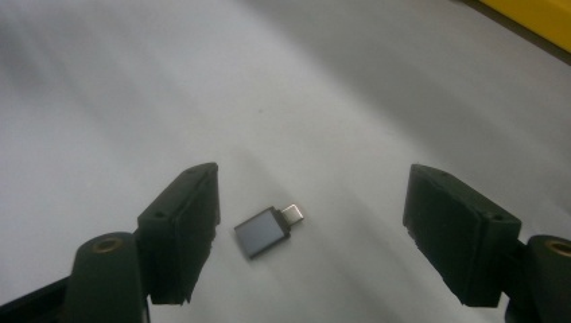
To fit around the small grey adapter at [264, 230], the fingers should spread 0.5 in.
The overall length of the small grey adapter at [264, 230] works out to 1.1 in.
